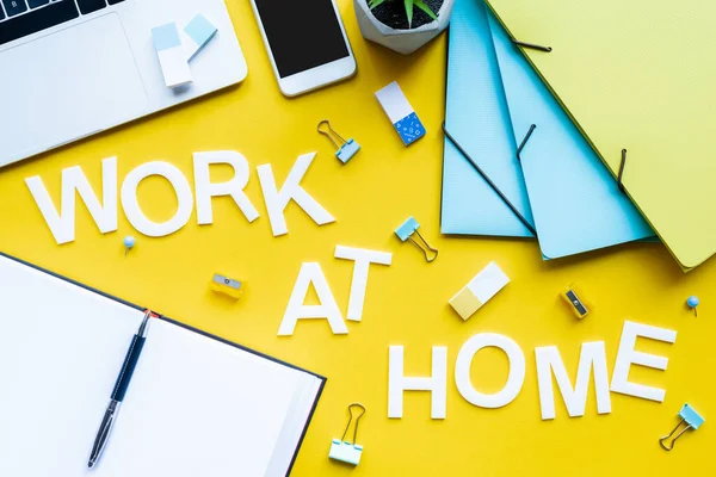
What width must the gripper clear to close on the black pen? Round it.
Something like 1 cm.
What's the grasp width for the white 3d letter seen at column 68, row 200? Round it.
Just about 7 cm.
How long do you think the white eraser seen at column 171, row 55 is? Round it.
It comes to about 5 cm.
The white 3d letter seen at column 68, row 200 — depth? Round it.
Around 89 cm.
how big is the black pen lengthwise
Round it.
13 cm.
